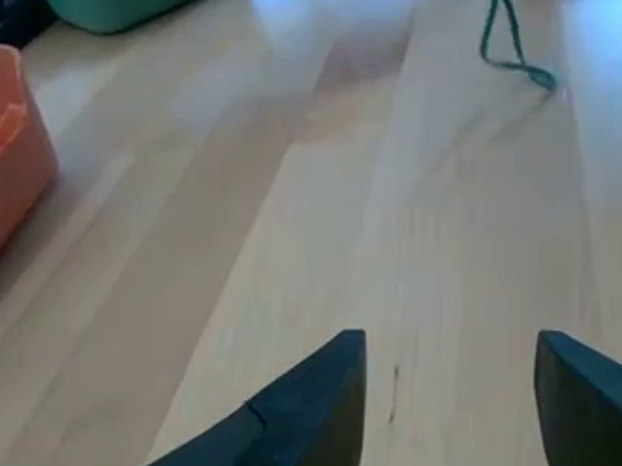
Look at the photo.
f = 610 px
Work out how far the spot at pixel [527, 326] is from the camera's viewpoint. Measure in centimetres. Tell me briefly.
Estimated at 19.2 centimetres.
At what distance from the camera does the spot at pixel [498, 391] appear? Measure in centimetres. Tell me briefly.
The depth is 17.7 centimetres.
How far do you reckon the spot at pixel [151, 147] is from the spot at pixel [284, 357]? Measure in centimetres. Tell me briefly.
16.6 centimetres
